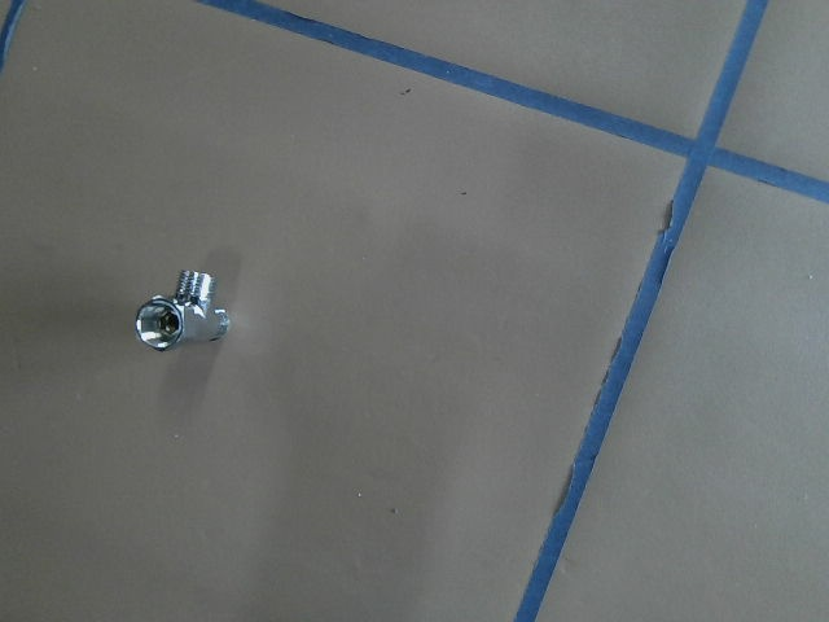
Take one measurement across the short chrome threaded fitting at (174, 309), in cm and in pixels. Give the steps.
Physical size ≈ 3.8 cm
Endpoints: (136, 318), (212, 302)
Size in pixels = √((212 - 136)² + (318 - 302)²) = 78 px
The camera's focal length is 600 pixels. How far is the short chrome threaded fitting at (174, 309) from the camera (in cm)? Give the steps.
Distance = focal length · physical size / size in pixels = 600 · 3.8 / 78 = 29.2 cm
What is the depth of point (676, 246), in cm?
31.5
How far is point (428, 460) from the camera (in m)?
0.327
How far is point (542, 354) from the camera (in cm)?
32.1
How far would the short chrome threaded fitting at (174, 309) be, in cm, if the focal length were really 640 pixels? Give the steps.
Distance = focal length · physical size / size in pixels = 640 · 3.8 / 78 = 31.2 cm
